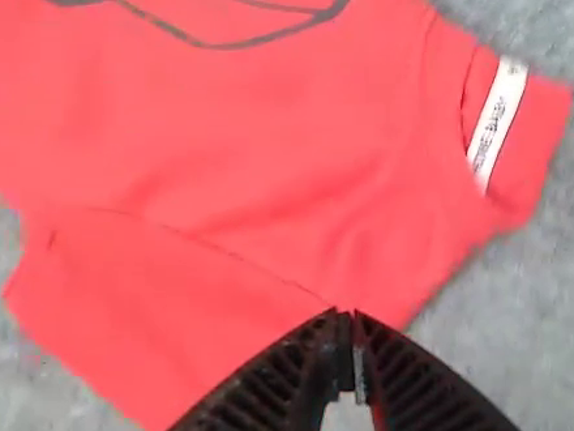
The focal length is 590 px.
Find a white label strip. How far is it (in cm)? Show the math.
Position in the image: (495, 118)
Edges: (475, 177), (517, 60)
Size in pixels = sqrt((517 - 475)^2 + (177 - 60)^2) = 124 px
Physical size: about 4.6 cm
Distance = focal length * physical size / size in pixels = 590 * 4.6 / 124 = 21.9 cm
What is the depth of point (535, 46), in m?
0.225
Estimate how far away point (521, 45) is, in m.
0.224
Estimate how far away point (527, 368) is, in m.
0.266
